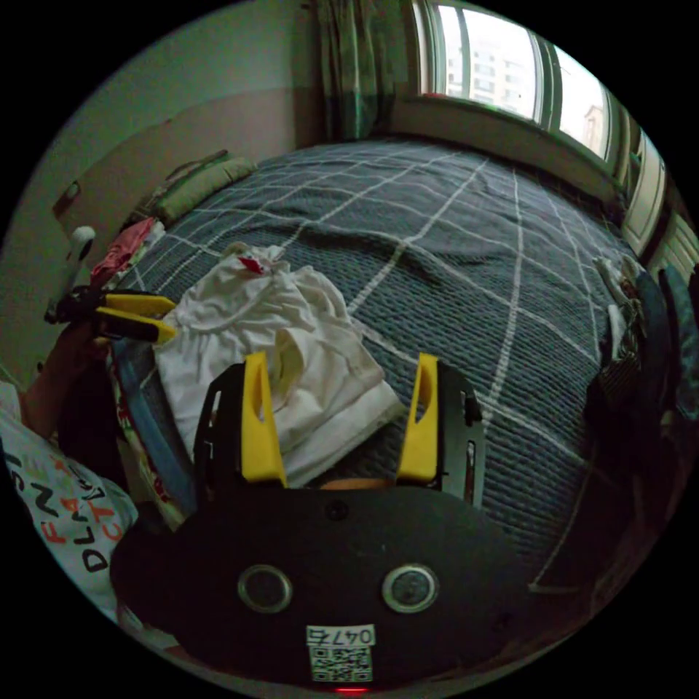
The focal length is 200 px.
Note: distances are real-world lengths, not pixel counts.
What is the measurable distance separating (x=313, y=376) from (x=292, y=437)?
52 mm

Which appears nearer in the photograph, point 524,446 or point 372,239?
point 524,446

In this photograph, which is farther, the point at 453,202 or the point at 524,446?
the point at 453,202

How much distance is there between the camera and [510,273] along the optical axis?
9.90 inches

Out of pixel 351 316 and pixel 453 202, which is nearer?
pixel 351 316

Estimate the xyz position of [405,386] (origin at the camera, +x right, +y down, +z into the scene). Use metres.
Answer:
(0.051, 0.031, 0.186)

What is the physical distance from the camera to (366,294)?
0.239 metres

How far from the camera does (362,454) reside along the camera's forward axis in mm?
159

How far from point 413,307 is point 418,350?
5.6 centimetres

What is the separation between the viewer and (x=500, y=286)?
0.240m

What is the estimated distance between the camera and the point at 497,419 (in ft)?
0.529

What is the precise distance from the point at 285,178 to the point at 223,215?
0.271 m

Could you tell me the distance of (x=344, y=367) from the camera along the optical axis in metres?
0.170

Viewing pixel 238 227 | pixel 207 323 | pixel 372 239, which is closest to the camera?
pixel 207 323

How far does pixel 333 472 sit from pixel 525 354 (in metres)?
0.241

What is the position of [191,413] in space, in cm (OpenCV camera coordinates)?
(-16.4, 6.1, 16.8)

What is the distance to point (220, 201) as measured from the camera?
0.503m

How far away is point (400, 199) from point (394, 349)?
374mm

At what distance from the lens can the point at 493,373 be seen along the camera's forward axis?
7.23 inches

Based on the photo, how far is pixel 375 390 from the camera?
6.64 inches

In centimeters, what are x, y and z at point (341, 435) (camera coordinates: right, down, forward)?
(-0.8, 6.3, 15.0)

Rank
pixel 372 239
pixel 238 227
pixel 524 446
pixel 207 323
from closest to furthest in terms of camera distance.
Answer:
pixel 524 446, pixel 207 323, pixel 372 239, pixel 238 227

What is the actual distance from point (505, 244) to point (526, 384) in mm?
285
